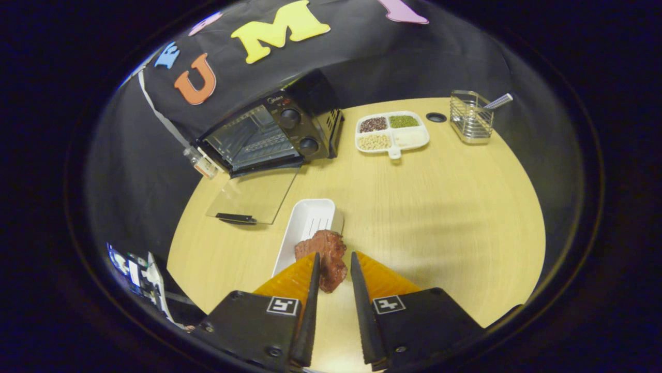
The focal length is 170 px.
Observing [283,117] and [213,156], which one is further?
[213,156]

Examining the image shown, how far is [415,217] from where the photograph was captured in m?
0.226

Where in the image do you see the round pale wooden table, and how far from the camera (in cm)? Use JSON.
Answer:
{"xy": [439, 207], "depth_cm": 22.1}

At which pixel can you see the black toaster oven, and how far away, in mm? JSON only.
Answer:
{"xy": [273, 134], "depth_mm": 456}

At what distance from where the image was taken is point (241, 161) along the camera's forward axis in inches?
17.10

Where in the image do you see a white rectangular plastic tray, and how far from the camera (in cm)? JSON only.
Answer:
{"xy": [307, 223], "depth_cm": 26.4}

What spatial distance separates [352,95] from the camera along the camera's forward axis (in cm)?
52.2

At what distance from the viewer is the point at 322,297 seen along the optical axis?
0.194 m

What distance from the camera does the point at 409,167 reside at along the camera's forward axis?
0.934ft

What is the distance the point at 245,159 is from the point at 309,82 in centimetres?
30.6

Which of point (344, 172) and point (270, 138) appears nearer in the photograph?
point (344, 172)

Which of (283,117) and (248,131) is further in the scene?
(248,131)

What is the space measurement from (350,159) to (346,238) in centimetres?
18.9

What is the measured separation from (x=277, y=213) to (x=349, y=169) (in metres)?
0.178

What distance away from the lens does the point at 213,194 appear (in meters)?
0.486

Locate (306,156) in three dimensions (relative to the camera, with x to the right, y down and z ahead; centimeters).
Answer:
(-6.0, -7.8, 34.0)

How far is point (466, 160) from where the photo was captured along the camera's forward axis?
247mm

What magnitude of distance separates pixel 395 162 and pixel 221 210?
48.1 centimetres

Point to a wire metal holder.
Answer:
(469, 116)

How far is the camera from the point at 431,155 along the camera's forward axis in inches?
11.19

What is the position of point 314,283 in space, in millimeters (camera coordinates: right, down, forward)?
(-14, 71, 91)
